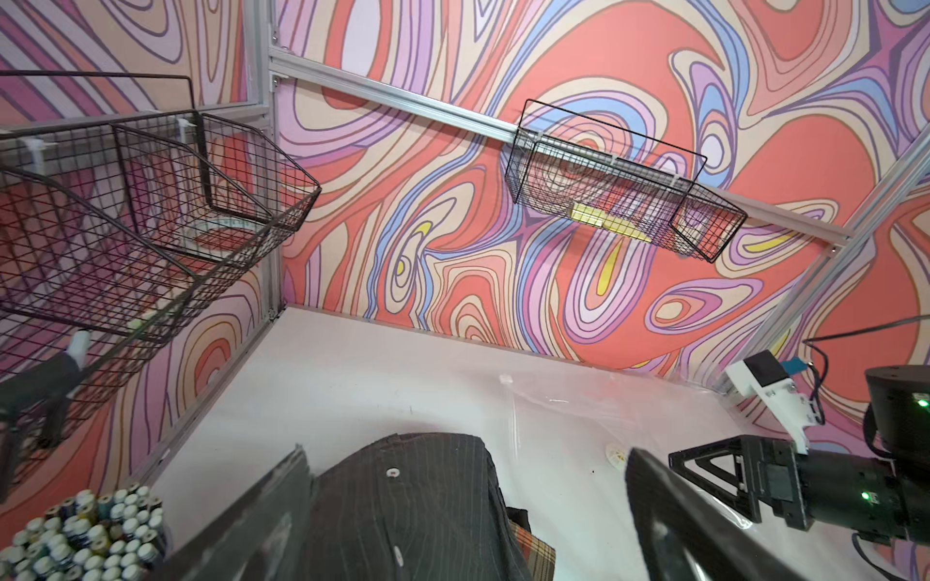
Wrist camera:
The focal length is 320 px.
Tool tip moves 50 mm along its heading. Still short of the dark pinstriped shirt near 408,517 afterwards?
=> yep
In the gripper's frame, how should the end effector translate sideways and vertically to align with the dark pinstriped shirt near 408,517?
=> To line the gripper up with the dark pinstriped shirt near 408,517 in its own frame, it should move 4.5 cm left and 17.3 cm down.
